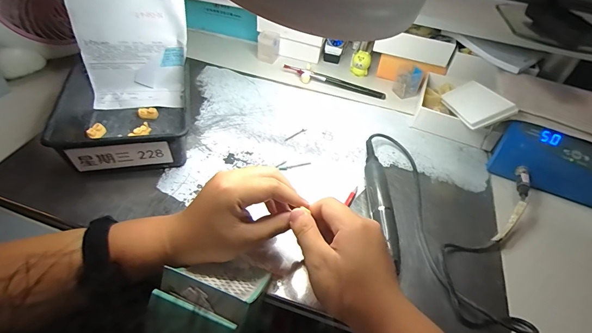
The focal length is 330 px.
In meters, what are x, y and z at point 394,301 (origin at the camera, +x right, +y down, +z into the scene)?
(0.078, 0.106, 0.263)

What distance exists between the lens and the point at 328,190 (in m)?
0.44

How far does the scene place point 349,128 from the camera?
1.735 feet

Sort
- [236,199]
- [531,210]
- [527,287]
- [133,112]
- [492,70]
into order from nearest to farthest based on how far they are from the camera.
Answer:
[236,199] → [527,287] → [531,210] → [133,112] → [492,70]

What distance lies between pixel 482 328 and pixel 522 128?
0.28 meters

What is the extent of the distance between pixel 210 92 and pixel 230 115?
70mm

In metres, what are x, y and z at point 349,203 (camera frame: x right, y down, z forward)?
(0.068, 0.047, 0.425)

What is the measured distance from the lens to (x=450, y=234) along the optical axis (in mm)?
410

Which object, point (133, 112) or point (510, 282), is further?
point (133, 112)

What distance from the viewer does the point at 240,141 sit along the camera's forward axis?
1.609ft

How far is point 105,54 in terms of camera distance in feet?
1.55

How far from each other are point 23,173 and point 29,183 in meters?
0.02

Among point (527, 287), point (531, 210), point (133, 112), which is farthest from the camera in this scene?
point (133, 112)

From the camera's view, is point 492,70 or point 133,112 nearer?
point 133,112

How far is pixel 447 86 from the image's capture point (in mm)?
599

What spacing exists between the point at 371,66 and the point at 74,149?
519 mm

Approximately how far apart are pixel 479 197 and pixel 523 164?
78mm

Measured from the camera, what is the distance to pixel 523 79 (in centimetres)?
51.9

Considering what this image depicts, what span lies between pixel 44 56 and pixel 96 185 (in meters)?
0.25

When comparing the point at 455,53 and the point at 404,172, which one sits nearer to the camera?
the point at 404,172

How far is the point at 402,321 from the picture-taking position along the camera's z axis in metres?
0.26

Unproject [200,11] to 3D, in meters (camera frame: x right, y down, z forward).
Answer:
(-0.193, -0.313, 0.672)

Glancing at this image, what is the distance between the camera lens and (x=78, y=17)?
445mm
